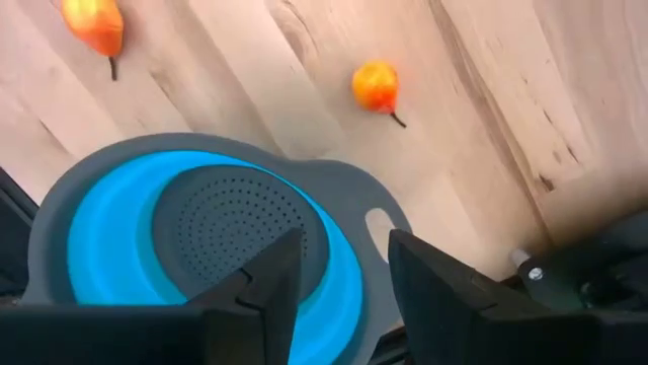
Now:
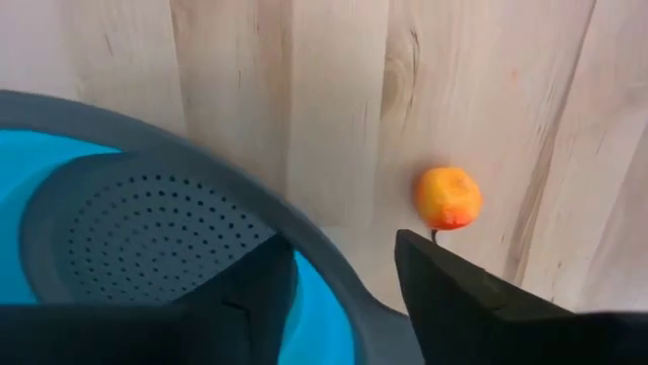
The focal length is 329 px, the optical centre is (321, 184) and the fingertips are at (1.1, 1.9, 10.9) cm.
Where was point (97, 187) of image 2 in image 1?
[190, 194]
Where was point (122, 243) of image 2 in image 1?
[206, 229]
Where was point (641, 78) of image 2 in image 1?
out of view
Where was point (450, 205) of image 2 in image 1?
[370, 87]
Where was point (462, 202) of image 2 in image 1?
[376, 79]
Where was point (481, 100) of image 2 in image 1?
[358, 6]
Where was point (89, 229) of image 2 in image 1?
[189, 221]
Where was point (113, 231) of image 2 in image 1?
[203, 222]
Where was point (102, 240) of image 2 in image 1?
[197, 229]
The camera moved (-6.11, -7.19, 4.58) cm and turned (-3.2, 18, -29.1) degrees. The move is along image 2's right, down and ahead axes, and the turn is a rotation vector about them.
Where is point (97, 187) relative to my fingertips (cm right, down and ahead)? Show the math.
Same point in image 1: (190, 194)
Lens distortion: small
Without the rotation = (190, 194) rotated by (3.2, -18, 29.1) degrees = (72, 68)
Disparity in y = 68 - 187 = -119 px
Pixels from centre = 68 - 184 = -116 px
Depth = (focal length * move down - pixels from centre * move ahead) / disparity = (329 * (-7.19) - (-116) * 4.58) / (-119) = (-2365.51 - (-531.28)) / (-119) = -1834.23 / (-119) = 15.4 cm
Right of the camera ≈ -10.6 cm
Down from the camera ≈ 0.1 cm
From the fingertips = (right, down, depth) - fingertips = (-10.6, 0.1, 15.4) - (1.1, 1.9, 10.9) = (-11.7, -1.8, 4.5) cm
Would closing now pinch that exact spot? no
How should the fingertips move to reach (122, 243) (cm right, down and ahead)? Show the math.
Same point in image 1: (206, 229)
Lens distortion: small
Without the rotation = (206, 229) rotated by (3.2, -18, 29.1) degrees = (71, 116)
Disparity in y = 116 - 243 = -127 px
Pixels from centre = 116 - 184 = -68 px
Depth = (focal length * move down - pixels from centre * move ahead) / disparity = (329 * (-7.19) - (-68) * 4.58) / (-127) = (-2365.51 - (-311.44)) / (-127) = -2054.07 / (-127) = 16.2 cm
Right of the camera = (x - centre x) * depth / focal length = (122 - 321) * 16.2 / 329 = -9.8 cm
Down from the camera = (y - centre y) * depth / focal length = (243 - 184) * 16.2 / 329 = 2.9 cm
From the fingertips = (right, down, depth) - fingertips = (-9.8, 2.9, 16.2) - (1.1, 1.9, 10.9) = (-10.9, 1.0, 5.3) cm
Would closing now pinch that exact spot? no
